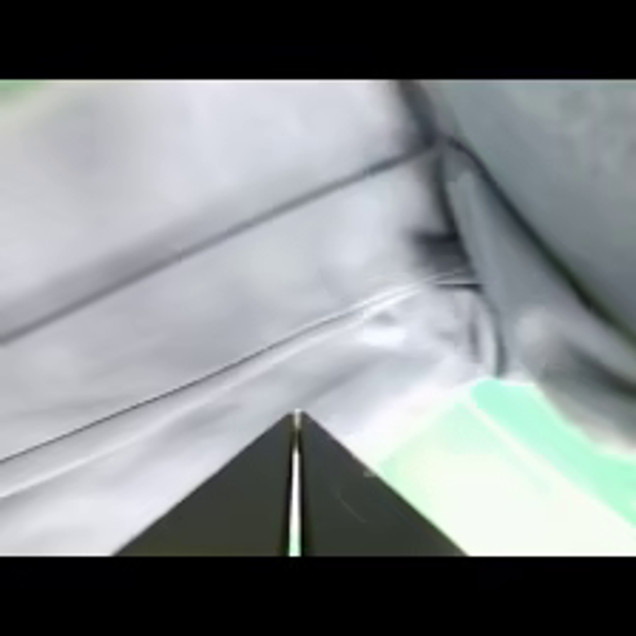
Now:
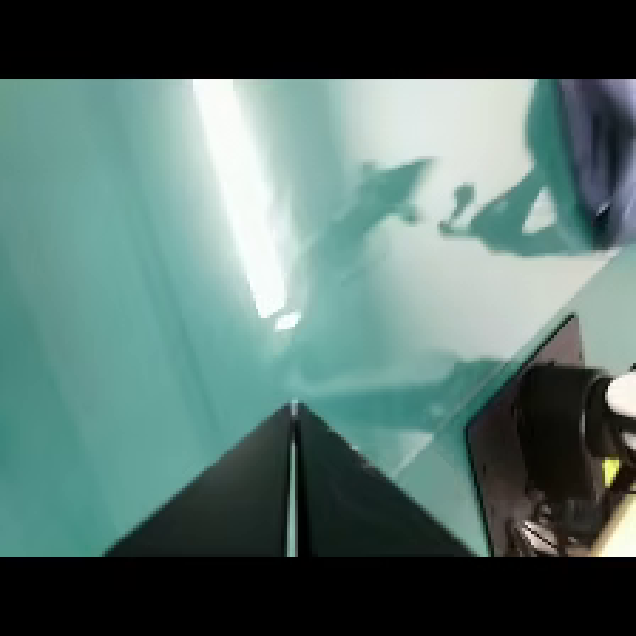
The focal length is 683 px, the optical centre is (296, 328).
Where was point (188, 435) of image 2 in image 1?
out of view
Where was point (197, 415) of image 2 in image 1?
out of view
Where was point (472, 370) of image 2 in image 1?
out of view
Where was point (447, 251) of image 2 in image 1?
out of view
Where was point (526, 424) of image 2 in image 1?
out of view
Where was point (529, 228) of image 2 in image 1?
out of view
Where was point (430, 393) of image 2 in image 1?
out of view
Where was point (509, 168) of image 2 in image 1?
out of view
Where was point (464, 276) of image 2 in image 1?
out of view
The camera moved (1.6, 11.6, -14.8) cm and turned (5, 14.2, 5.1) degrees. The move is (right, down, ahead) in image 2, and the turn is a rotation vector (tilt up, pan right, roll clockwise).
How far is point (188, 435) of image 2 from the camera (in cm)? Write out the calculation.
Same point in image 1: out of view, so can't triangulate
Depth by eye ~ 43.6 cm
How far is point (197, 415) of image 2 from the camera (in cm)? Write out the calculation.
Same point in image 1: out of view, so can't triangulate
Depth by eye ~ 44.0 cm
